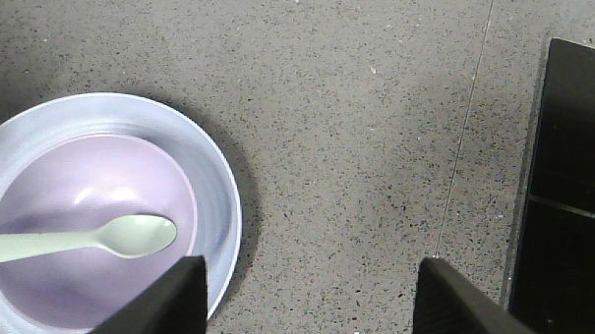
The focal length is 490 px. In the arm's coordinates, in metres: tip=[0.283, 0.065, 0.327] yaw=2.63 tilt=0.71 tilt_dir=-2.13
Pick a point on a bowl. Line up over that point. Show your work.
Bowl: at (94, 179)
Where the gripper would land: (292, 328)
Error right in the picture ≈ -0.154 m
Error up in the picture ≈ 0.106 m
Picture right, in the arm's axes = (cos(yaw), sin(yaw)) = (cos(2.63), sin(2.63)) = (-0.872, 0.490)
Picture up, in the arm's axes = (-sin(yaw), cos(yaw)) = (-0.490, -0.872)
Move = error right · picture right + error up · picture up = -0.154 · (-0.872, 0.490) + 0.106 · (-0.490, -0.872) = (0.082, -0.168) m
Target = tip + move = (0.283, 0.065) + (0.082, -0.168) = (0.365, -0.103) m
Length of the move = √(0.082² + (-0.168)²) = 0.187 m
Lined up already (within 0.02 m)? 0.187 ≥ 0.02, so no
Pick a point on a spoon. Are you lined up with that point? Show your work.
Spoon: at (132, 236)
Where the gripper would land: (292, 328)
Error right in the picture ≈ -0.120 m
Error up in the picture ≈ 0.062 m
Picture right, in the arm's axes = (cos(yaw), sin(yaw)) = (cos(2.63), sin(2.63)) = (-0.872, 0.490)
Picture up, in the arm's axes = (-sin(yaw), cos(yaw)) = (-0.490, -0.872)
Move = error right · picture right + error up · picture up = -0.120 · (-0.872, 0.490) + 0.062 · (-0.490, -0.872) = (0.074, -0.113) m
Target = tip + move = (0.283, 0.065) + (0.074, -0.113) = (0.357, -0.048) m
Length of the move = √(0.074² + (-0.113)²) = 0.135 m
Lined up (within 0.02 m)? 0.135 ≥ 0.02, so no
